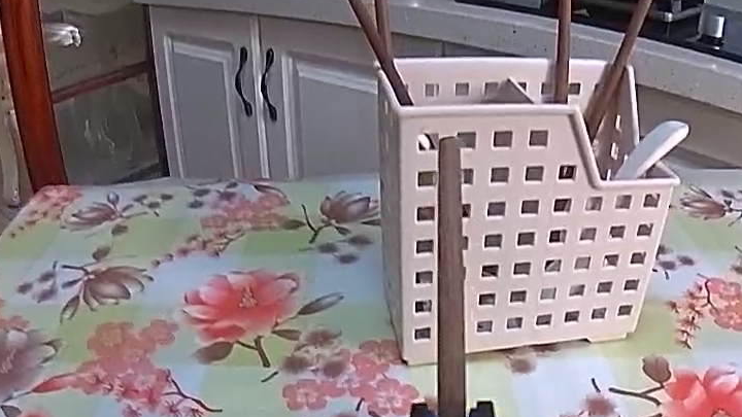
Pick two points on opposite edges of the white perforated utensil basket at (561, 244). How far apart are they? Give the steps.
Real size ≈ 16.2 cm
Opposite edges: (524, 59), (535, 344)
Size in pixels = √((535 − 524)² + (344 − 59)²) = 285 px
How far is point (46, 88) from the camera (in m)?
1.153
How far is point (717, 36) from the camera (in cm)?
68.9
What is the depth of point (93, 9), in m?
1.213
